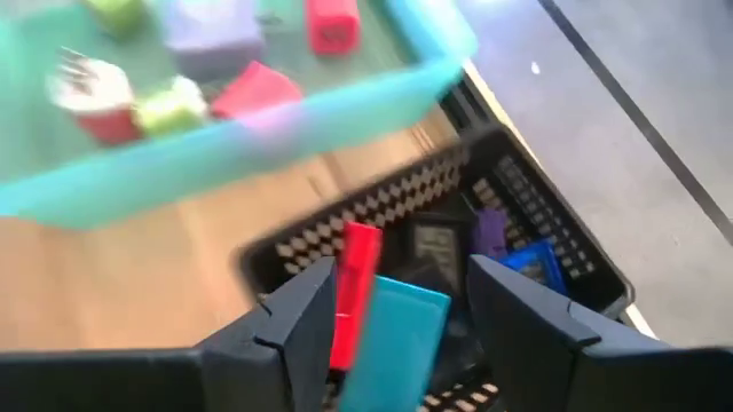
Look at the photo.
Starting at the red block @ [332, 18] in the picture, which direction, right or left, leads horizontally to the purple block @ [212, 36]?
A: left
B: right
Answer: A
If the arm must stay on the far side of the red block @ [332, 18] from the purple block @ [212, 36], which side of the red block @ [332, 18] should it be on, right or left?
A: right
B: left
Answer: A
Should someone behind the camera, looking the same way, grab the black slotted basket @ [485, 167] with their left or right hand to avoid reaching across their body?
A: left
B: right
Answer: B
